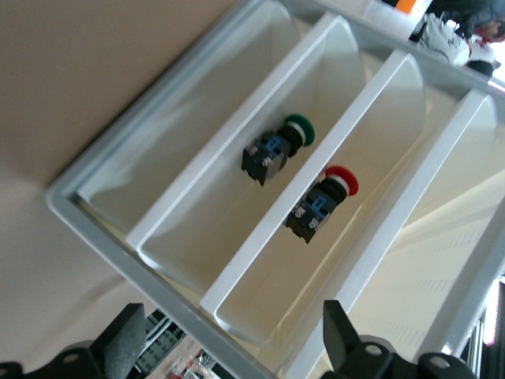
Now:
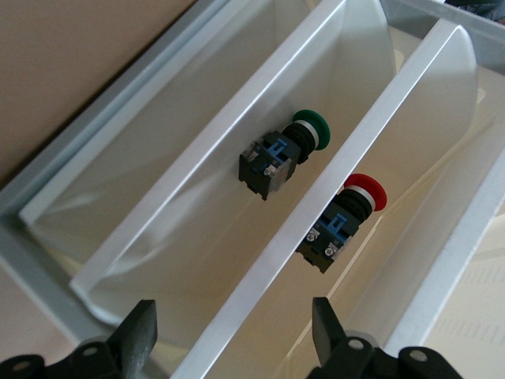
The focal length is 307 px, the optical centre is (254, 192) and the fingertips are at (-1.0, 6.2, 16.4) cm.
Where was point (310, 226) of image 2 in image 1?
[294, 203]
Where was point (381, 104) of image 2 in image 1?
[351, 112]
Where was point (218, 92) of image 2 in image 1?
[227, 99]
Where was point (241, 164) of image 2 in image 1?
[244, 157]
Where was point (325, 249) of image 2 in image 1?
[309, 223]
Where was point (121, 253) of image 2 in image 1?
[161, 219]
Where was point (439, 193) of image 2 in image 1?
[396, 180]
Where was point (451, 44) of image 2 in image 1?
[404, 68]
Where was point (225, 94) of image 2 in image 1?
[232, 101]
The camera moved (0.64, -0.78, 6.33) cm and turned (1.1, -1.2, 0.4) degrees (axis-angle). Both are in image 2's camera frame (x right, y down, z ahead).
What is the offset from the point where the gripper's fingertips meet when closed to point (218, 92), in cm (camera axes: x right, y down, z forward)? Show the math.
Match in image 1: (227, 99)
Lens distortion: small
Corrected for the turn = (227, 99) rotated by (-1.1, 1.2, -0.4) degrees = (233, 106)
Disparity in x = 233 - 218 = 15 px
Pixels from centre = 233 - 254 = -21 px
Depth = (focal length * move right - pixels from centre * move ahead) / disparity = (307 * 0.64 - (-21) * 6.33) / 15 = (196.48 - (-132.93)) / 15 = 329.41 / 15 = 22.0 cm
Right of the camera = (x - centre x) * depth / focal length = (218 - 254) * 22.0 / 307 = -2.6 cm
Down from the camera = (y - centre y) * depth / focal length = (92 - 192) * 22.0 / 307 = -7.2 cm
Offset = (right, down, depth) - fingertips = (-2.6, -7.2, 22.0) - (-1.0, 6.2, 16.4) = (-1.6, -13.4, 5.6) cm
Is that point where the fingertips would close? no
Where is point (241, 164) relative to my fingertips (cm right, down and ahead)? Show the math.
Match in image 1: (244, 157)
Lens distortion: small
Corrected for the turn = (244, 157) rotated by (-1.1, 1.2, -0.4) degrees = (250, 163)
Disparity in x = 250 - 241 = 9 px, too small to triangulate
Depth ~ 21.5 cm
Right of the camera = (x - centre x) * depth / focal length = (241 - 254) * 21.5 / 307 = -0.9 cm
Down from the camera = (y - centre y) * depth / focal length = (164 - 192) * 21.5 / 307 = -2.0 cm
Offset = (right, down, depth) - fingertips = (-0.9, -2.0, 21.5) - (-1.0, 6.2, 16.4) = (0.1, -8.2, 5.1) cm
Is that point where the fingertips would close? no
